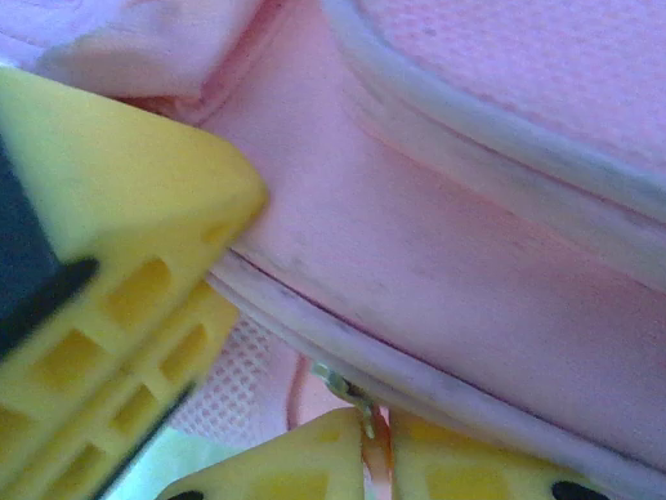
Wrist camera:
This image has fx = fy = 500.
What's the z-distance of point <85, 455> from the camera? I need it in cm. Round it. About 7 centimeters
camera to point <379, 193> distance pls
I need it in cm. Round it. About 7 centimeters
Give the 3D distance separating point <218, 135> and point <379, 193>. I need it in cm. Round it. About 4 centimeters
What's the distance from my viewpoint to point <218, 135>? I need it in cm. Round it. About 9 centimeters
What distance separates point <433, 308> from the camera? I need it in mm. About 70 millimeters
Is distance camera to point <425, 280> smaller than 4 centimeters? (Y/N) N
